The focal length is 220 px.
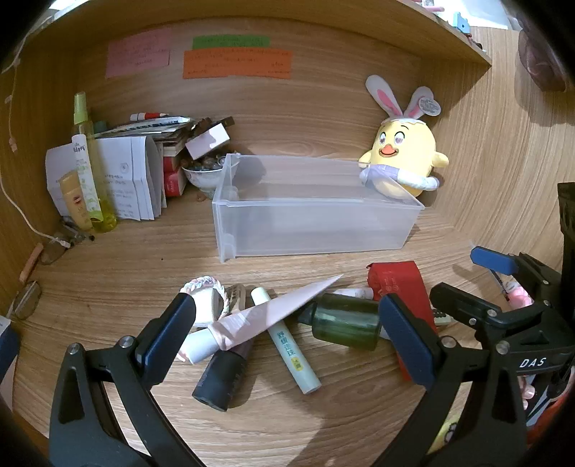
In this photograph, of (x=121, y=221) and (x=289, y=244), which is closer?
(x=289, y=244)

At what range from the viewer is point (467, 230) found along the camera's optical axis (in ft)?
1.094

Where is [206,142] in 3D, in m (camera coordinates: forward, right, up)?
(0.332, -0.135, 0.151)

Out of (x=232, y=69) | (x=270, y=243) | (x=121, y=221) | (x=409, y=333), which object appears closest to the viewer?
(x=409, y=333)

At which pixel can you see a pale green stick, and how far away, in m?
(288,345), 0.157 m

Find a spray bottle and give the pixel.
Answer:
(90,161)

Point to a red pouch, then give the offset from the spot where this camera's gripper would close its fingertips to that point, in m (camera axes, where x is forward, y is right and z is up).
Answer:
[395,284], offset (0.065, 0.107, -0.017)

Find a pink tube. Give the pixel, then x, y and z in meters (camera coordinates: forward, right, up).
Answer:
[266,313], at (0.158, -0.016, -0.061)

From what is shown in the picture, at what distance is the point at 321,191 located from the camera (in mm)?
388

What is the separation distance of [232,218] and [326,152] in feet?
1.101

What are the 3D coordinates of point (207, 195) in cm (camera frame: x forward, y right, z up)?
(36.7, -14.1, 6.5)

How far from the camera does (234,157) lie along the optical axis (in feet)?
1.074

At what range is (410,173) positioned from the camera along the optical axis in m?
0.342

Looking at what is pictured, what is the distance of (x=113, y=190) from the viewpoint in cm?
25.8

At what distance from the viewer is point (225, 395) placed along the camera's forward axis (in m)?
0.112

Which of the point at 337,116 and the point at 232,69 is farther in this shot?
the point at 337,116

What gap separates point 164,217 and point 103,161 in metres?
0.137

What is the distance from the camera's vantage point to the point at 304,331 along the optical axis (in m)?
0.185

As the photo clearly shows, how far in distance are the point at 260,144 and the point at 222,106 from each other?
0.112 meters

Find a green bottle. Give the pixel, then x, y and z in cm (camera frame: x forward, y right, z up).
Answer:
(345, 323), at (15.2, 4.4, -6.9)

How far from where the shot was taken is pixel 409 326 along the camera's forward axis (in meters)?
0.074

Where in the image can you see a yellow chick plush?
(406, 154)

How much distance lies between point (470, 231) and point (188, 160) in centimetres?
54.7
